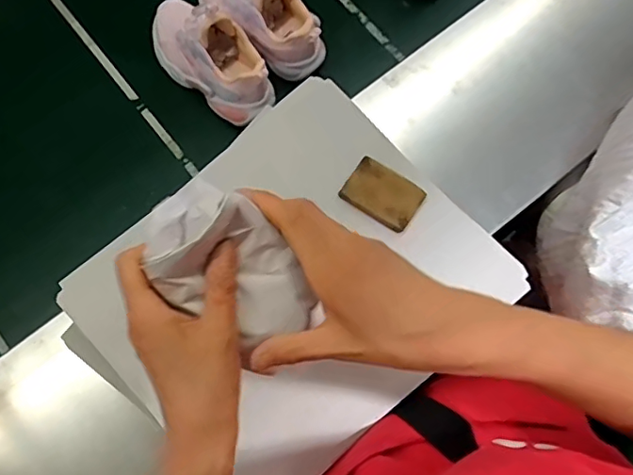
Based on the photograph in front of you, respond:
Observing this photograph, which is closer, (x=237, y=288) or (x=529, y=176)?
(x=237, y=288)

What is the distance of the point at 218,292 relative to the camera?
30.0 centimetres

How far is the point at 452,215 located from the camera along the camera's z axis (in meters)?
0.551

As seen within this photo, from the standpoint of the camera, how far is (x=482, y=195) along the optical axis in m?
0.659

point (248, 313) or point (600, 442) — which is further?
point (600, 442)

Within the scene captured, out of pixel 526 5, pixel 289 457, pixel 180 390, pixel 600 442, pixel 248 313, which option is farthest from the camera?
pixel 526 5

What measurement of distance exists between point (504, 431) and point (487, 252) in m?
0.182

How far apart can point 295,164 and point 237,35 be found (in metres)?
0.183

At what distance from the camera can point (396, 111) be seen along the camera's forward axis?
66.7 cm

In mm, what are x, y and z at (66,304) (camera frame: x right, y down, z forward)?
(-245, 66, 478)

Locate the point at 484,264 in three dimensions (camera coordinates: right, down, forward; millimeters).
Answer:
(160, 28, 546)

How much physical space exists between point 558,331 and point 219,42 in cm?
50.8

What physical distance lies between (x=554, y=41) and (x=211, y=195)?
0.590 meters

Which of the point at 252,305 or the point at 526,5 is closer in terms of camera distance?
the point at 252,305

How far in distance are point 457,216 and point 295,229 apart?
0.923 ft

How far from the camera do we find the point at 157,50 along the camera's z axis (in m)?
0.677

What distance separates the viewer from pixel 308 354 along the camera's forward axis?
30.8 cm

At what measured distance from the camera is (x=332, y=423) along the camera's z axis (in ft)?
1.598

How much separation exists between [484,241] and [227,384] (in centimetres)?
34.3

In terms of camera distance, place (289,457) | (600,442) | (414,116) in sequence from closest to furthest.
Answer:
1. (600,442)
2. (289,457)
3. (414,116)

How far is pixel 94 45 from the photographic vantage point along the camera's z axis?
2.255 ft

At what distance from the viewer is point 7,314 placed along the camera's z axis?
1.896ft

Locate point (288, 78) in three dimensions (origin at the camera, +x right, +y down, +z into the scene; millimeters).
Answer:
(-40, -205, 694)
